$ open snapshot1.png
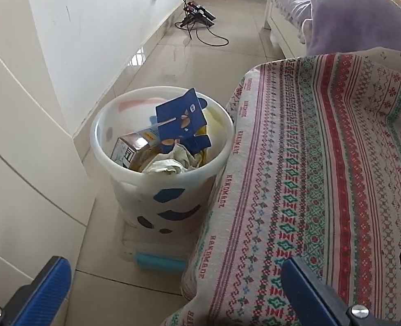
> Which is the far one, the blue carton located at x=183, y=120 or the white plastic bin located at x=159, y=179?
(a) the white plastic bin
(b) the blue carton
b
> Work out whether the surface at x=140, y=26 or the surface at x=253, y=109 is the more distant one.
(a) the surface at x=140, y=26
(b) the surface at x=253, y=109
a
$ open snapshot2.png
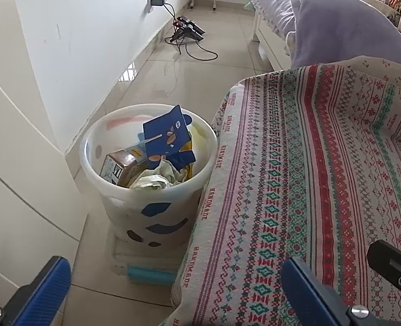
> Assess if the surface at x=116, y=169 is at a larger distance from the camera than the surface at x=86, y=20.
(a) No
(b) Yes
a
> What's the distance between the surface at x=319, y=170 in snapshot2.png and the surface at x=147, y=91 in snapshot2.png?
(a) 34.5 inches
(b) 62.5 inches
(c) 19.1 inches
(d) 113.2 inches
a
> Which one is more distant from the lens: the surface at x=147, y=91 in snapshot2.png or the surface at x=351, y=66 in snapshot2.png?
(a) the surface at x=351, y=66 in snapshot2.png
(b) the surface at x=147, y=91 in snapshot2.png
b
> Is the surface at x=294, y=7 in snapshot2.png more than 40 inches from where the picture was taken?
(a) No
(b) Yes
a
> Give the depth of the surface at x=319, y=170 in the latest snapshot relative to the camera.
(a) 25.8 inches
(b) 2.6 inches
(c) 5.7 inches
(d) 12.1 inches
d
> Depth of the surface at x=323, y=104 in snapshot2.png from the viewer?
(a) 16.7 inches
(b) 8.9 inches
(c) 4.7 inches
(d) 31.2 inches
a
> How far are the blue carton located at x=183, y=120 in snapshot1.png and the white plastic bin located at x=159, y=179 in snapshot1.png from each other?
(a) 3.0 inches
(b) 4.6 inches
b
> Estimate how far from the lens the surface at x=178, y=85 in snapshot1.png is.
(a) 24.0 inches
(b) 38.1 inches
b
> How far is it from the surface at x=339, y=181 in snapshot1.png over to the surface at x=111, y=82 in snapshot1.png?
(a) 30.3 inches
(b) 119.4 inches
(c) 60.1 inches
a
